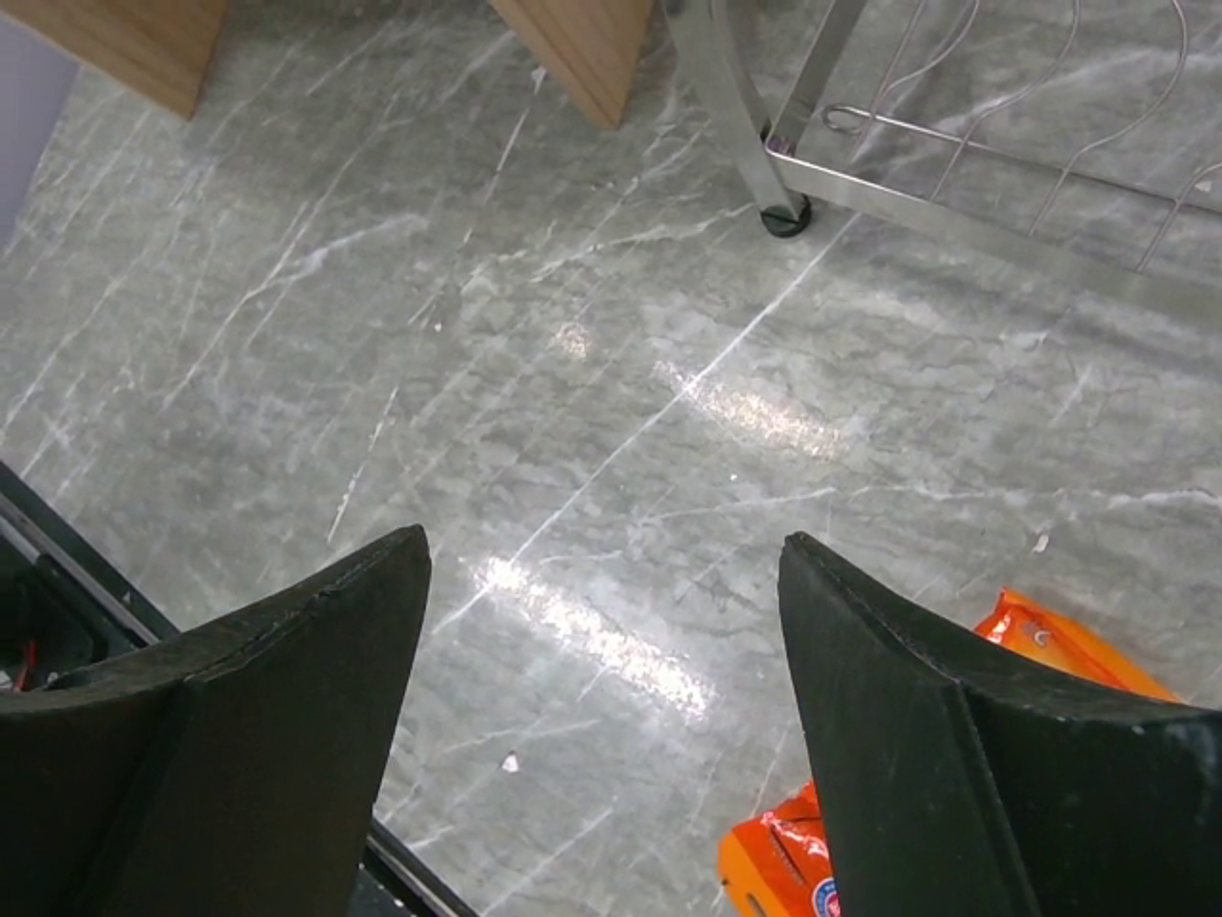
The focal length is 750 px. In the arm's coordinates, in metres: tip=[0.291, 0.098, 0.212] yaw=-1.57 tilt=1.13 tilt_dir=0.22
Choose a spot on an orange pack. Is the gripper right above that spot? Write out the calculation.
Orange pack: pixel (774, 864)
Going straight down, the gripper lands at: (813, 582)
Offset right in the picture ≈ -0.017 m
Offset up in the picture ≈ -0.112 m
Picture right, in the arm's axes = (cos(yaw), sin(yaw)) = (cos(-1.57), sin(-1.57)) = (0.001, -1.000)
Picture up, in the arm's axes = (-sin(yaw), cos(yaw)) = (1.000, 0.001)
Move = offset right × picture right + offset up × picture up = -0.017 × (0.001, -1.000) + (-0.112) × (1.000, 0.001) = (-0.112, 0.017) m
Goal = tip + move = (0.291, 0.098) + (-0.112, 0.017) = (0.179, 0.115) m
Length of the move = √((-0.112)² + 0.017²) = 0.113 m
Lined up (within 0.02 m)? 0.113 ≥ 0.02, so no
